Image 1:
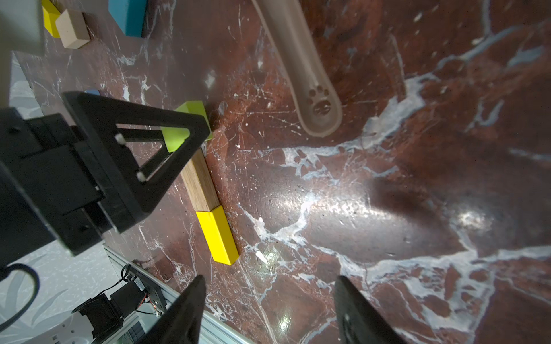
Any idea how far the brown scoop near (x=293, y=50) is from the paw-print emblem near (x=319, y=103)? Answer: ~1.1 inches
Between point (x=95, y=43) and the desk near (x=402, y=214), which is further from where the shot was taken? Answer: point (x=95, y=43)
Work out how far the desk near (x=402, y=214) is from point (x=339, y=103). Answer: ~2.8 inches
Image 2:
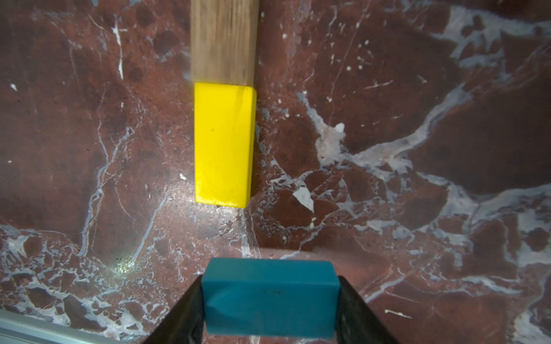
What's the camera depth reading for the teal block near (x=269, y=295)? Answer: ~3.3 inches
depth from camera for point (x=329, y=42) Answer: ~3.9 inches
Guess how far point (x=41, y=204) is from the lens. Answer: ~5.5 inches
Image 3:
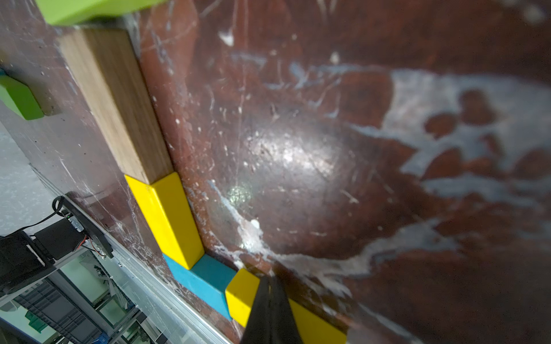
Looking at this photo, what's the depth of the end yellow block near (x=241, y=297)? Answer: ~3.9 inches
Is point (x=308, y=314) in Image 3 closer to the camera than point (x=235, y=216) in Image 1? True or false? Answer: true
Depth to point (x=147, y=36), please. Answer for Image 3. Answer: ~2.8 inches
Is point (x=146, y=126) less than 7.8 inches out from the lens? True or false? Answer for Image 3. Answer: true
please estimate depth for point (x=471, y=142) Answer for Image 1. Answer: ~3.4 inches
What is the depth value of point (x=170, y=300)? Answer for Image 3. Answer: ~11.2 inches
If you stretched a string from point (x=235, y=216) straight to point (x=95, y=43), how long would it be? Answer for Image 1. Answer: ~10.9 inches
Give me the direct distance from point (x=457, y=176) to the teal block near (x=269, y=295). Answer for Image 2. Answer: ~4.7 inches
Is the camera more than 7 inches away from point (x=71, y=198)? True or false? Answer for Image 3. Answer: true
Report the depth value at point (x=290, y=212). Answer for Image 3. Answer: ~2.9 inches
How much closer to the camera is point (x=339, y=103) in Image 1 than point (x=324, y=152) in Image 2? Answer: 0.8 inches
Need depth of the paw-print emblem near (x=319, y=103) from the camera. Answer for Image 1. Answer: ~4.1 inches
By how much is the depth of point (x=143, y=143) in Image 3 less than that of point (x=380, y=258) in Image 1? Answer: 1.5 inches
